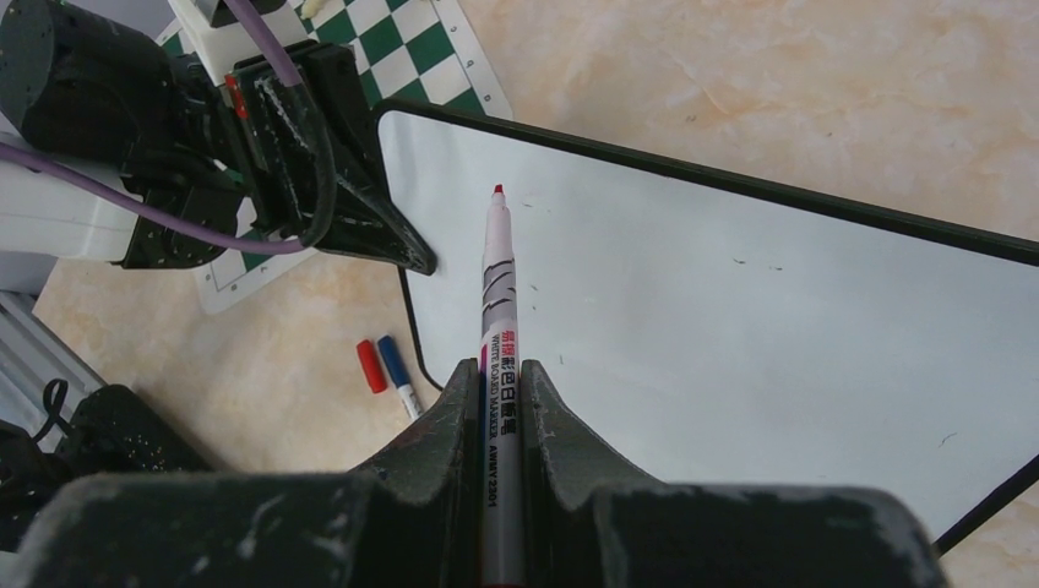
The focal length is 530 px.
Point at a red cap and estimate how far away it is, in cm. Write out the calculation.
Position in the image: (365, 349)
Edges: (363, 341), (379, 391)
Size in pixels = √((379 − 363)² + (391 − 341)²) = 52 px
Real size ≈ 4.1 cm
Distance from the camera = focal length × real size / size in pixels = 530 × 4.1 / 52 = 41.8 cm
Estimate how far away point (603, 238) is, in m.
0.221
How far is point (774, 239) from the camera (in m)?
0.183
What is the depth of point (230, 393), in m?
0.465
